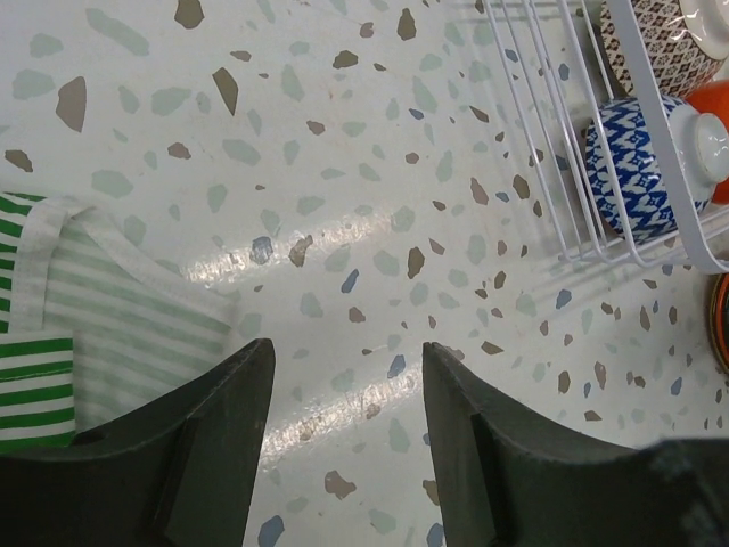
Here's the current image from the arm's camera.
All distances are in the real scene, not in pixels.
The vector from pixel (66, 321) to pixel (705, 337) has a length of 49 cm.
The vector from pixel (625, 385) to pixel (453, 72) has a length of 27 cm.
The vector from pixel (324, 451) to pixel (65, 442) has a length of 12 cm.
